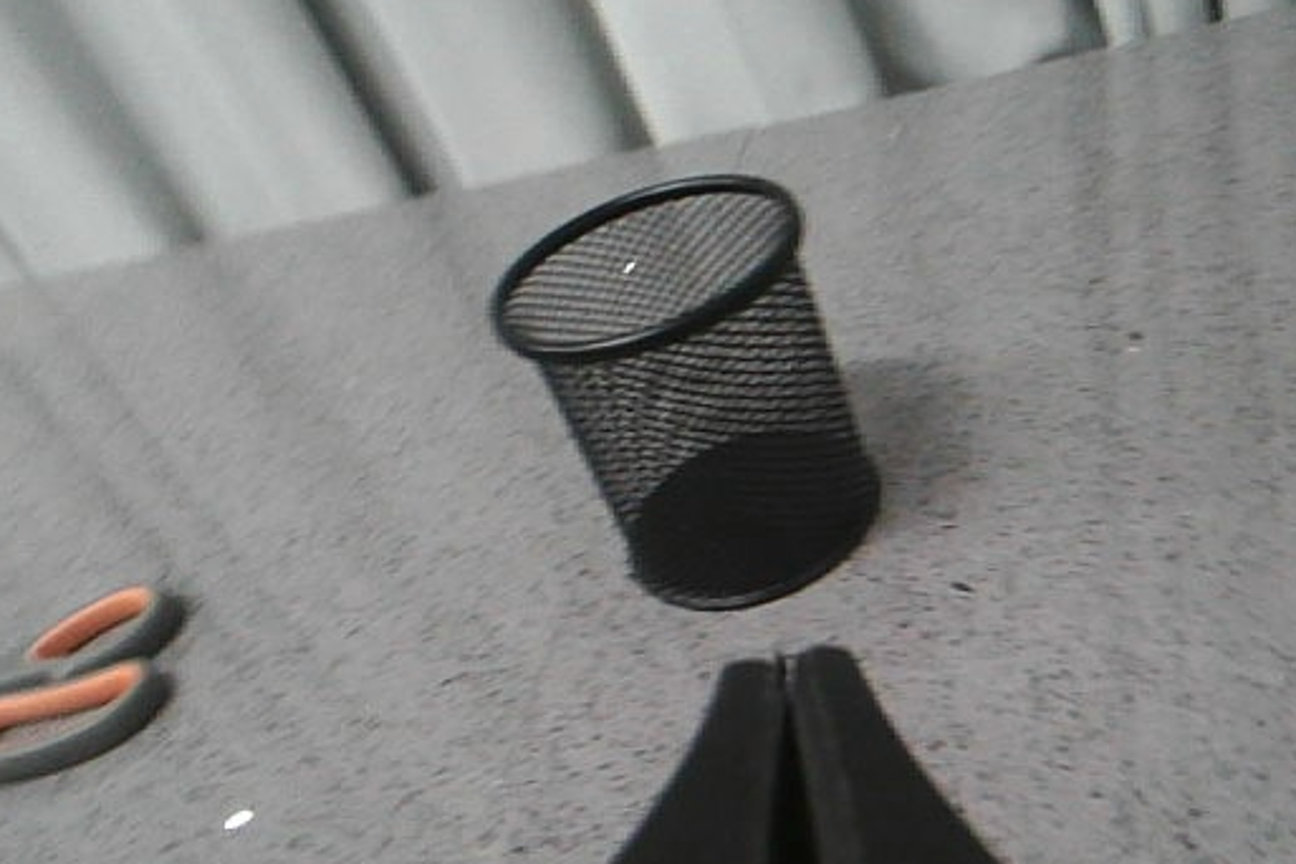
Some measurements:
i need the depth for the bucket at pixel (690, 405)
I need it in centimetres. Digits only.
32.0
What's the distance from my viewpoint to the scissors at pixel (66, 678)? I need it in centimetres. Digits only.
40.9
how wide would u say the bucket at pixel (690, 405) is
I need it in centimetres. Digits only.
7.5
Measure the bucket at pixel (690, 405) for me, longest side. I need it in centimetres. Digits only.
12.8
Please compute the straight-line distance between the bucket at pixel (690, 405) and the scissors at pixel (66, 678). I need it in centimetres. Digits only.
24.6
